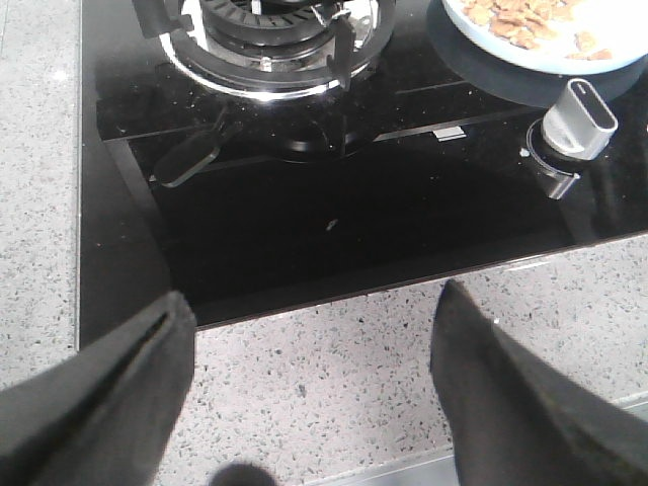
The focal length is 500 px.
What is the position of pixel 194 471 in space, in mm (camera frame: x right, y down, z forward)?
(-61, 117, 234)

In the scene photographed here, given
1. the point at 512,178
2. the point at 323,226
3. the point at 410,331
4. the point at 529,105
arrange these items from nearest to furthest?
1. the point at 410,331
2. the point at 323,226
3. the point at 512,178
4. the point at 529,105

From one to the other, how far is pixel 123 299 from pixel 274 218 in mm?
97

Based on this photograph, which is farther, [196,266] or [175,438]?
[196,266]

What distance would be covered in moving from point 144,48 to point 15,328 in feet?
0.729

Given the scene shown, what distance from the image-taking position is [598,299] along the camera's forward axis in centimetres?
28.4

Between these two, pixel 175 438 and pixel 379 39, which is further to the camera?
pixel 379 39

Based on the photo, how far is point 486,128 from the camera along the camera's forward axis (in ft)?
1.133

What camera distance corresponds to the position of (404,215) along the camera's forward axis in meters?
0.307

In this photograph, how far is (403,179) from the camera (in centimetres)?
32.1

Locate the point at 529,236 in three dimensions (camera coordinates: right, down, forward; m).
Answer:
(0.123, 0.010, 0.301)

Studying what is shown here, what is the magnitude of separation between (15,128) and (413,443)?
32.2 cm

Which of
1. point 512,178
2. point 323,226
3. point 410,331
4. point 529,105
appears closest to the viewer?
point 410,331

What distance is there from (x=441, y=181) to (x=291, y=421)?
0.563ft

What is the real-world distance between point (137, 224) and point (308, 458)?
6.49 inches

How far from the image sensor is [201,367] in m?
0.259

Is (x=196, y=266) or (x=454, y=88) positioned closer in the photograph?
(x=196, y=266)

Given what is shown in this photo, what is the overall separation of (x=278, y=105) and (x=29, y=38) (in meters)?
0.209

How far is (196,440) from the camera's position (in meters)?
0.240

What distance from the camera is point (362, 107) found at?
353 mm

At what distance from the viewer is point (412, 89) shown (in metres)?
0.364

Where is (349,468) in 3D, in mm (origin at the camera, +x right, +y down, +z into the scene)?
(12, 117, 236)

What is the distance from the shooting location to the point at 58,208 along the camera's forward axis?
0.308 metres
